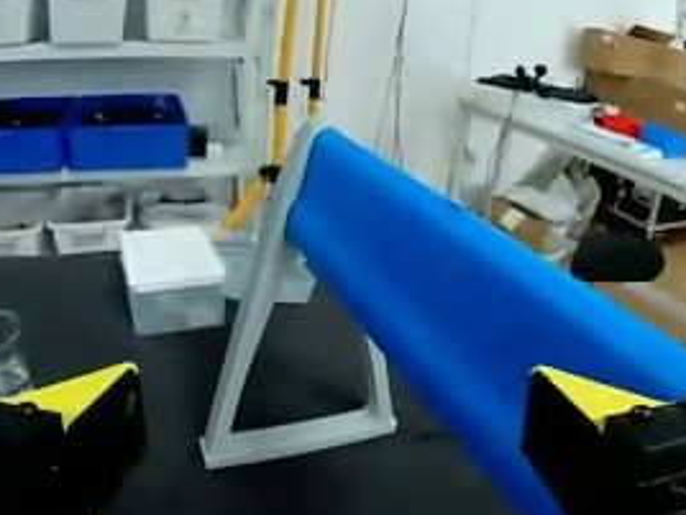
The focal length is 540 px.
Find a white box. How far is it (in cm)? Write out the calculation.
Pixel: (170, 265)
Edge pixels: (127, 284), (225, 278)
Apparent size = √((225 - 127)² + (284 - 278)²) = 98 px
Actual size ≈ 10.3 cm
Distance = focal length · actual size / apparent size = 540 · 10.3 / 98 = 56.8 cm
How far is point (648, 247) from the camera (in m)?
1.35
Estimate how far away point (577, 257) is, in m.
1.33
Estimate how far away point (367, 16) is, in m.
2.49
